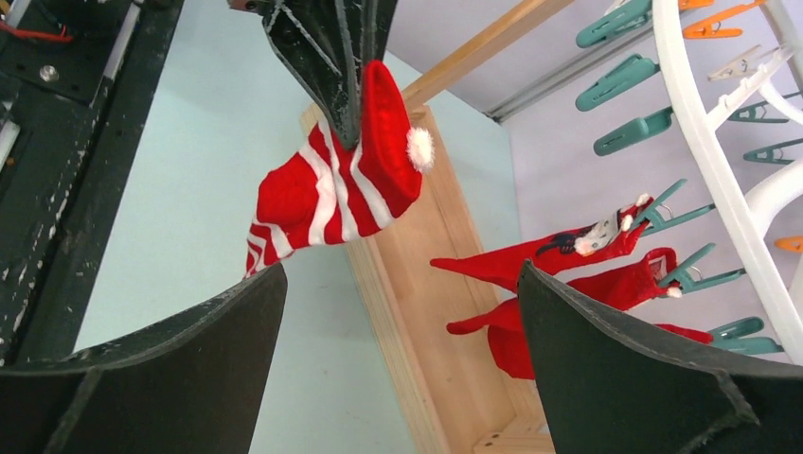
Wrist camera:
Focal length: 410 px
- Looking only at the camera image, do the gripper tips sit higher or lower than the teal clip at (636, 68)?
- In the camera image, the gripper tips appear lower than the teal clip at (636, 68).
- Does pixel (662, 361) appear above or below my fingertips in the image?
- Pixel (662, 361) appears below the fingertips in the image.
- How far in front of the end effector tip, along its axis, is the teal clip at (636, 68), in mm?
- The teal clip at (636, 68) is 196 mm ahead.
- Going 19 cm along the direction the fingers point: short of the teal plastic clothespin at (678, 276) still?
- no
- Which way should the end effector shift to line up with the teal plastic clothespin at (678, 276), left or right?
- It's right for the teal plastic clothespin at (678, 276).
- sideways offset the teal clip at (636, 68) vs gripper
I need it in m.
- I'd say 0.172 m right.
